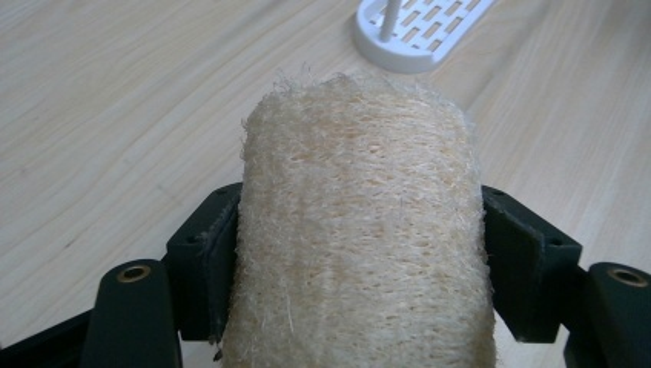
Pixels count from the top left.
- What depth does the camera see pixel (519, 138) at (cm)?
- Around 20.3 centimetres
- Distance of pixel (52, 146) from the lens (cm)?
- Around 18.3 centimetres
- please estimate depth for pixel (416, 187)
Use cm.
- Around 6.9 centimetres
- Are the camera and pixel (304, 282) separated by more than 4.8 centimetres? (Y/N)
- Y
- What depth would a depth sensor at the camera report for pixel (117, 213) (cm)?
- Around 16.9 centimetres
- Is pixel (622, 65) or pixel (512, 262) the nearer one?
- Pixel (512, 262)
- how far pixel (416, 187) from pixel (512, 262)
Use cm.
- Around 2.9 centimetres
